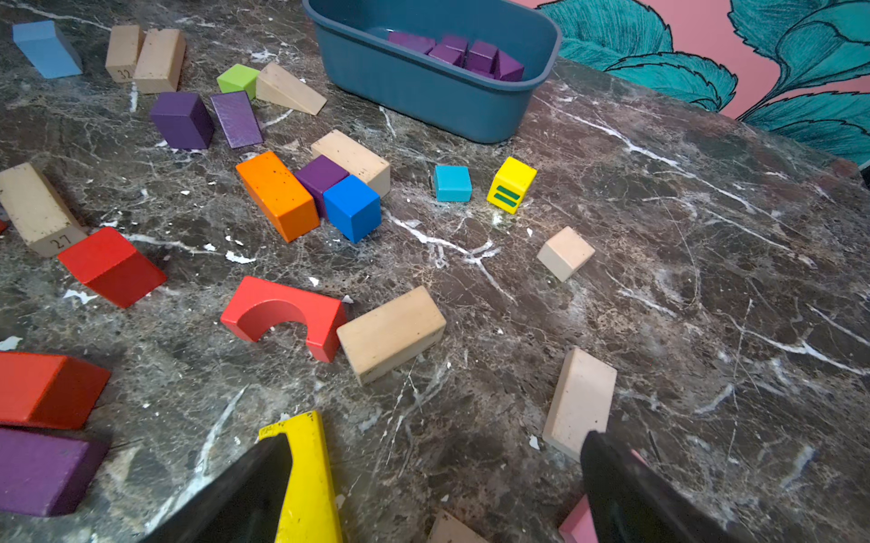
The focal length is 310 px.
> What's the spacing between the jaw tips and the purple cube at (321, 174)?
Distance from the fingertips to the purple cube at (321, 174): 0.205 m.
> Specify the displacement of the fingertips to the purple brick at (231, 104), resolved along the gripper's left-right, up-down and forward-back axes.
Expressed in the hand's own frame, the displacement to the purple brick at (231, 104) is 0.178 m left, 0.097 m up and 0.240 m forward.
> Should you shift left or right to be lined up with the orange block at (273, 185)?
To center on the orange block at (273, 185), the arm must translate left.
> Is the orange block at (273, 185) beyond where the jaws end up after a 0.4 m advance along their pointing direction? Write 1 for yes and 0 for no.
0
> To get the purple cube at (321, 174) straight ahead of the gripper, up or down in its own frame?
To aim directly at the purple cube at (321, 174), the end effector must shift, in its own frame, up.
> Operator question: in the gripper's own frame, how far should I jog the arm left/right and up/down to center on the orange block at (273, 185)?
To line the gripper up with the orange block at (273, 185) in its own frame, it should move 0.117 m left and 0.046 m up.
